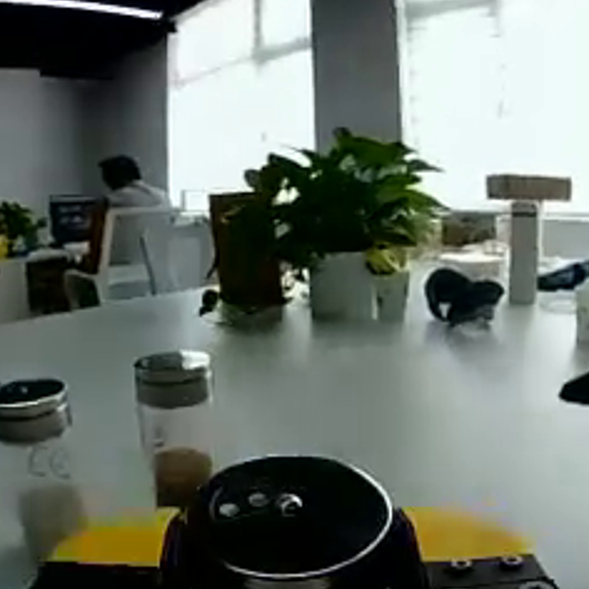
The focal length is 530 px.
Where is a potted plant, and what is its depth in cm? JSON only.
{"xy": [340, 218], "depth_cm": 94.0}
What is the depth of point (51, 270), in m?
2.784
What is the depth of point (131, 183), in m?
2.532
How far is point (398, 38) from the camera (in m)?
2.507
